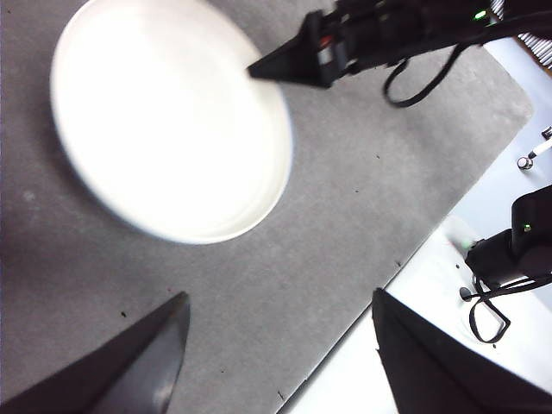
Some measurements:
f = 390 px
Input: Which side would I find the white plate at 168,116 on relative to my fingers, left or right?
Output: left
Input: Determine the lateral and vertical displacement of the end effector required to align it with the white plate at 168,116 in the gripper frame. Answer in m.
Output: left: 0.099 m, up: 0.026 m
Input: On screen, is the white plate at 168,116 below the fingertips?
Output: no
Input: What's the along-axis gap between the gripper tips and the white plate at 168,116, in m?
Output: 0.240 m
